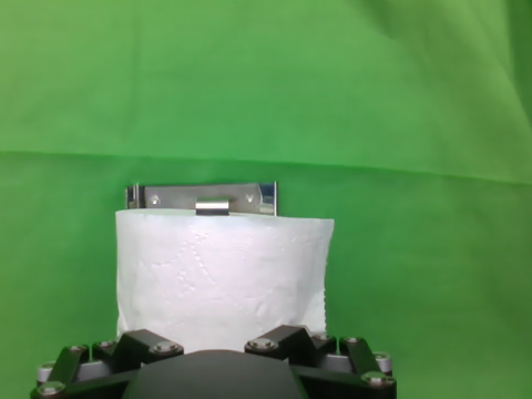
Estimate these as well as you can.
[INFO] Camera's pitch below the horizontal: 84 degrees
